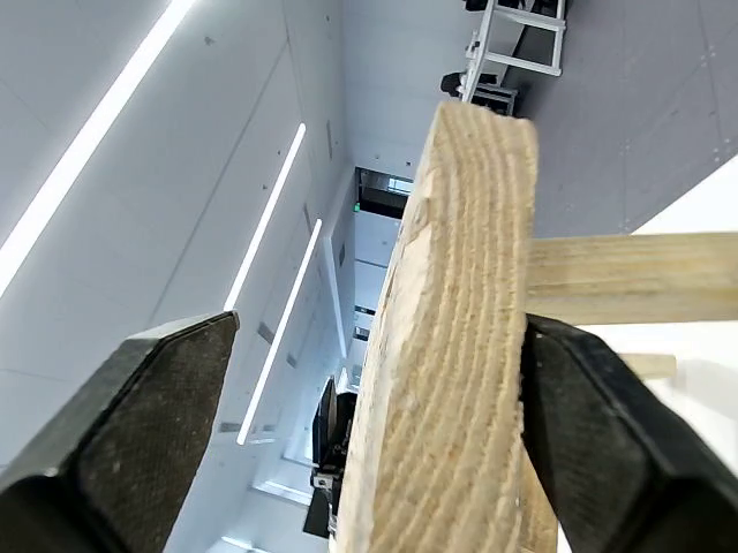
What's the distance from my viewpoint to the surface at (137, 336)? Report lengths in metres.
0.069
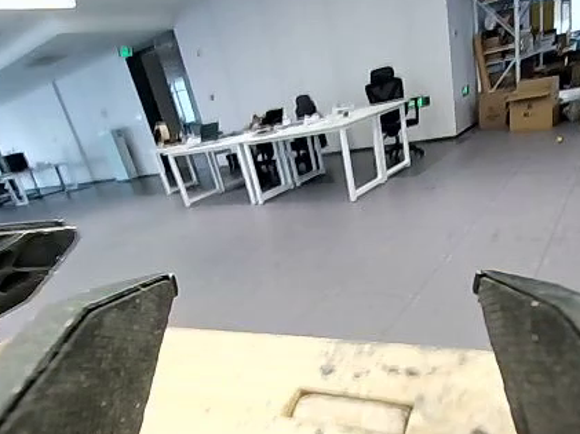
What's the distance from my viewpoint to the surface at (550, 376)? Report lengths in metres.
0.063
